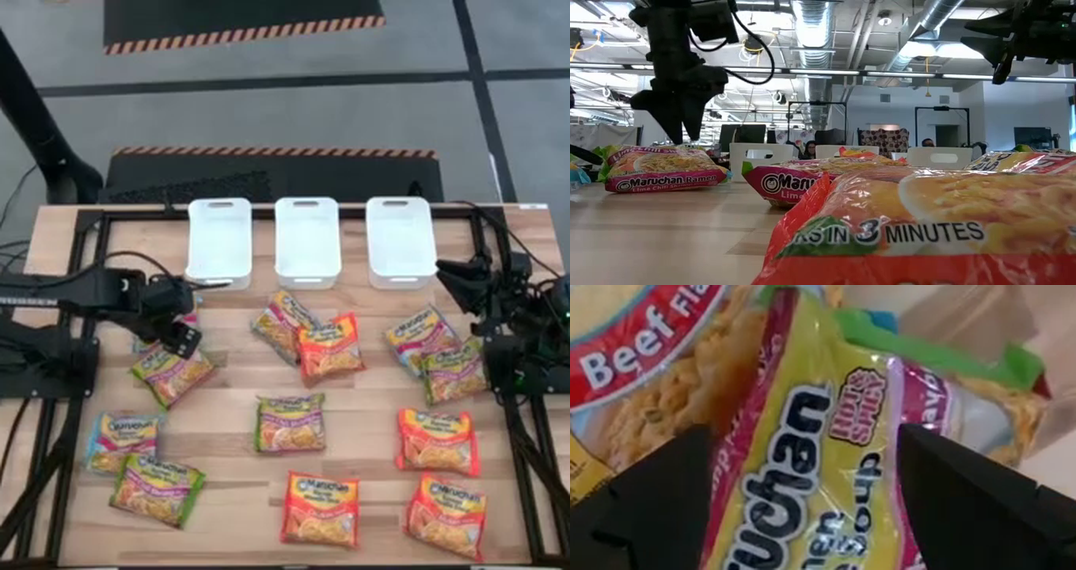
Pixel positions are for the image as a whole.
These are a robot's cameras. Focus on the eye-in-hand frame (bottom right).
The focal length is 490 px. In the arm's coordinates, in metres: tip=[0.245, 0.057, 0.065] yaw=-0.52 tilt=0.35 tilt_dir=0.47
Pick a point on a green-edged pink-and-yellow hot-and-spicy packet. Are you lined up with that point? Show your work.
Green-edged pink-and-yellow hot-and-spicy packet: pixel (832, 462)
Going straight down, the gripper lands at: (786, 432)
Offset right in the picture: about 0.013 m
Offset up in the picture: about -0.008 m
Picture right, in the arm's axes = (cos(yaw), sin(yaw)) = (cos(-0.52), sin(-0.52)) = (0.868, -0.497)
Picture up, in the arm's axes = (-sin(yaw), cos(yaw)) = (0.497, 0.868)
Move = offset right * picture right + offset up * picture up = 0.013 * (0.868, -0.497) + (-0.008) * (0.497, 0.868) = (0.007, -0.013) m
Goal = tip + move = (0.245, 0.057) + (0.007, -0.013) = (0.252, 0.044) m
Distance to move = sqrt(0.007^2 + (-0.013)^2) = 0.015 m
Lined up (within 0.02 m)? 0.015 < 0.02, so yes
